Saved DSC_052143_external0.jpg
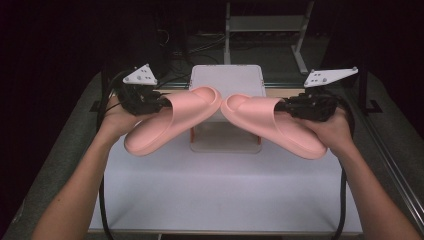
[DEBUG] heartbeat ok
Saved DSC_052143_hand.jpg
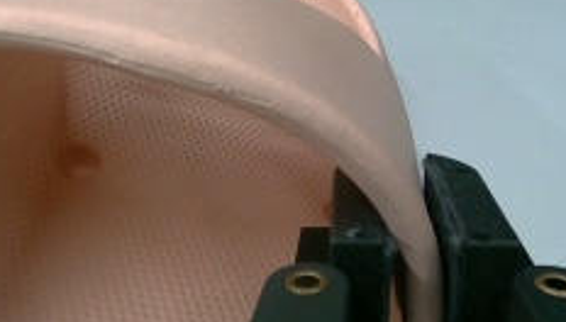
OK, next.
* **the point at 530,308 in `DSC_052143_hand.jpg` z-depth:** 2.4 inches.
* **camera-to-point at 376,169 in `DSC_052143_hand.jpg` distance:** 3.1 inches.
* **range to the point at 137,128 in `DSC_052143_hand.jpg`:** 7.1 inches.
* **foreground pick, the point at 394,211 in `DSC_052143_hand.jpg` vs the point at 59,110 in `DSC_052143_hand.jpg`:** The point at 394,211 in `DSC_052143_hand.jpg`.
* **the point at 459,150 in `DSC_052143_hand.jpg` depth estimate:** 8.8 inches.
